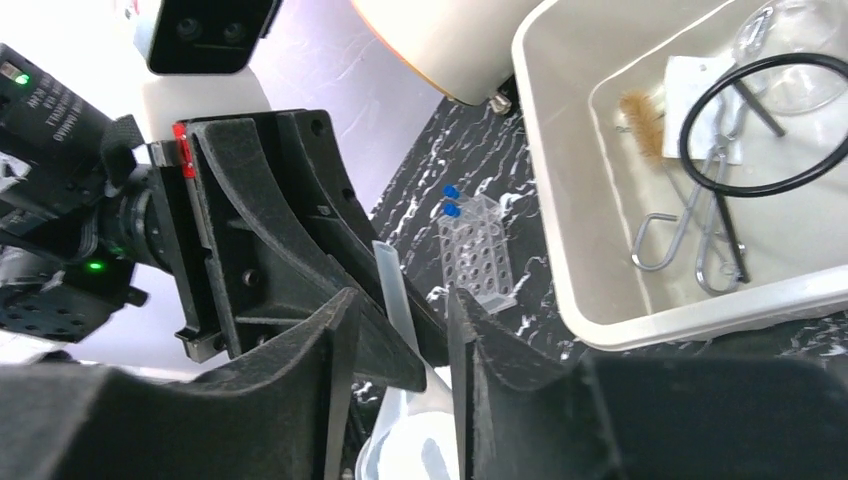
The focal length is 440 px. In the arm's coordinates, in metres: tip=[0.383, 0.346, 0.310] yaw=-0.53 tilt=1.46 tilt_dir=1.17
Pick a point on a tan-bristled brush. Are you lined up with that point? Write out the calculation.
Tan-bristled brush: at (635, 115)
Going straight down, the gripper lands at: (701, 396)
Gap right in the image ≈ 0.030 m, ignoring height (the point only appears left of the landing spot because of the viewpoint)
Gap up in the image ≈ 0.246 m
Image right, in the arm's axes = (cos(yaw), sin(yaw)) = (cos(-0.53), sin(-0.53)) = (0.863, -0.506)
Image up, in the arm's axes = (-sin(yaw), cos(yaw)) = (0.506, 0.863)
Move = gap right × image right + gap up × image up = 0.030 × (0.863, -0.506) + 0.246 × (0.506, 0.863) = (0.150, 0.197) m
Target = tip + move = (0.383, 0.346) + (0.150, 0.197) = (0.533, 0.543) m
Length of the move = √(0.150² + 0.197²) = 0.248 m
Lined up (within 0.02 m)? 0.248 ≥ 0.02, so no
